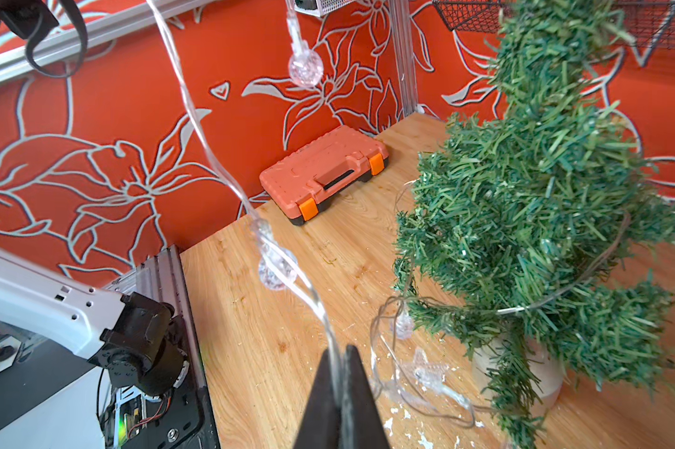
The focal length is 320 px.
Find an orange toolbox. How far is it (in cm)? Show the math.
Position in the image: (346, 157)
Opposite edges: (275, 202), (371, 137)
Apparent size = sqrt((371 - 275)**2 + (202 - 137)**2) = 116 px
Physical size ~ 26.8 cm
Depth = focal length * physical size / apparent size = 320 * 26.8 / 116 = 73.9 cm
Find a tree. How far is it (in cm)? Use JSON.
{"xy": [537, 200], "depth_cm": 19.8}
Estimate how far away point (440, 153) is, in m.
0.249
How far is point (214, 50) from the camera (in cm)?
64.0
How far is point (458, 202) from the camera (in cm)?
23.0
